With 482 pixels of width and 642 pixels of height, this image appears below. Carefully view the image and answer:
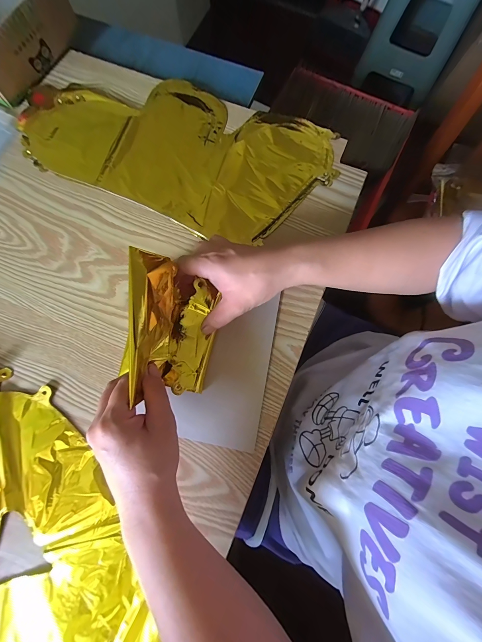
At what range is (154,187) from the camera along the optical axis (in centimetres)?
37.3

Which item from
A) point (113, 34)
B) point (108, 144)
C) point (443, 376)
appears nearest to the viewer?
point (443, 376)

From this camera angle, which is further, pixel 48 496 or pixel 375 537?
pixel 48 496

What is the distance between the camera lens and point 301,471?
1.051ft

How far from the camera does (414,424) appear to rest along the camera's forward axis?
20.4 centimetres

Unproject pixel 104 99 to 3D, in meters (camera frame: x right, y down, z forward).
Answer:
(-0.208, -0.339, 0.409)

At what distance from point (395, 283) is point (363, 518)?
229 millimetres

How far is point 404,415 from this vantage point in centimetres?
21.1

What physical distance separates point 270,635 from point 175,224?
1.406ft

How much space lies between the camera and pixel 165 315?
27.0cm

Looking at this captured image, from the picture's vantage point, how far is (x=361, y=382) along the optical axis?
336mm

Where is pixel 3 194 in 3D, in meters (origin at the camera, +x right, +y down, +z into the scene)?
(-0.338, -0.180, 0.383)

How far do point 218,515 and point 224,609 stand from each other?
86mm

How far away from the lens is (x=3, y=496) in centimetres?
29.2

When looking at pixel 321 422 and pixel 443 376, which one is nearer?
pixel 443 376

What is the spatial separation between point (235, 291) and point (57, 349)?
0.242 m

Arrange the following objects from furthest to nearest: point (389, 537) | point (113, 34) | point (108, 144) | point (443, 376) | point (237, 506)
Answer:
1. point (113, 34)
2. point (108, 144)
3. point (237, 506)
4. point (443, 376)
5. point (389, 537)

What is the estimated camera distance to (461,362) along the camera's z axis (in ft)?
0.651

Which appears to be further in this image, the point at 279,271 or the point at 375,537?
the point at 279,271

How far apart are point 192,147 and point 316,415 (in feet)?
1.368

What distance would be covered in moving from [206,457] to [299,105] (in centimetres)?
92.3

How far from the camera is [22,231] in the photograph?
0.369 m

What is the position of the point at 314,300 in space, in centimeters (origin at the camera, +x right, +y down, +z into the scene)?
(9.4, -2.7, 34.2)
